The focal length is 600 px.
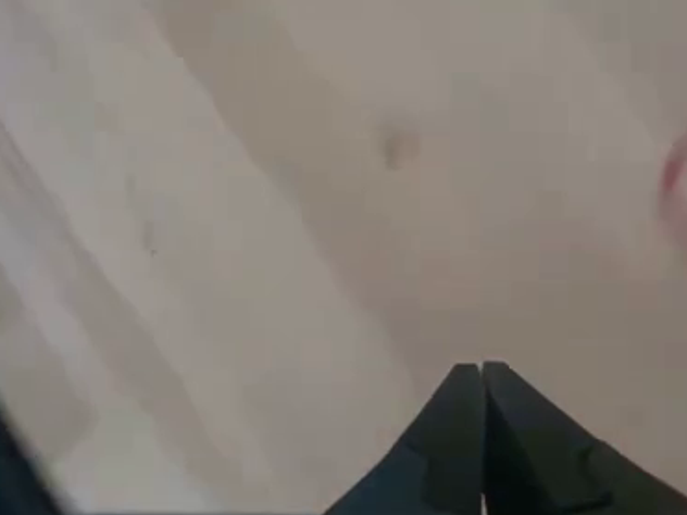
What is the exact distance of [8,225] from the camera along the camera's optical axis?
31.4 cm

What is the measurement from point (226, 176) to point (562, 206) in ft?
0.477

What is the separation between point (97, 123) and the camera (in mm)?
297

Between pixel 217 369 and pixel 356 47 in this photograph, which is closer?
pixel 356 47

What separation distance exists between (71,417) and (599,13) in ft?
0.977

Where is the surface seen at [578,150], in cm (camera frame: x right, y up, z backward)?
(9.2, 4.2, -22.8)

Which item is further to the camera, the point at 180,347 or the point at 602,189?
the point at 180,347

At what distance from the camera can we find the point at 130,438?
0.965 ft

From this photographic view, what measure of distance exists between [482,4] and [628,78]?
0.213 ft

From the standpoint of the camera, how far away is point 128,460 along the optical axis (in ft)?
0.967

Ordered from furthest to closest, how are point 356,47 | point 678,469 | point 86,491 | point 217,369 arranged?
point 86,491, point 217,369, point 356,47, point 678,469

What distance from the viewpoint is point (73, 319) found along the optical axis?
304 millimetres

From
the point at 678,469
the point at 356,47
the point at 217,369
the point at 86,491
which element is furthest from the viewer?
the point at 86,491

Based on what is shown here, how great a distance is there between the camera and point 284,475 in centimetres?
26.9

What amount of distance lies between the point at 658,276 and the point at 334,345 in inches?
5.32

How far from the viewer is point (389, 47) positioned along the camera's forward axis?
252mm

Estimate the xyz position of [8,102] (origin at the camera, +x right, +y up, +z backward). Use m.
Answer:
(-0.160, 0.074, -0.313)

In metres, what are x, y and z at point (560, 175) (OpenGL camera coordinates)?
(0.086, 0.033, -0.230)

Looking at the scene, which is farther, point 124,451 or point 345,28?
point 124,451

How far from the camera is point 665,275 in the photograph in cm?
21.7

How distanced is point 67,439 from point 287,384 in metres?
0.120

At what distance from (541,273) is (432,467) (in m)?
0.184

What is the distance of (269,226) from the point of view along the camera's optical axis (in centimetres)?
27.0
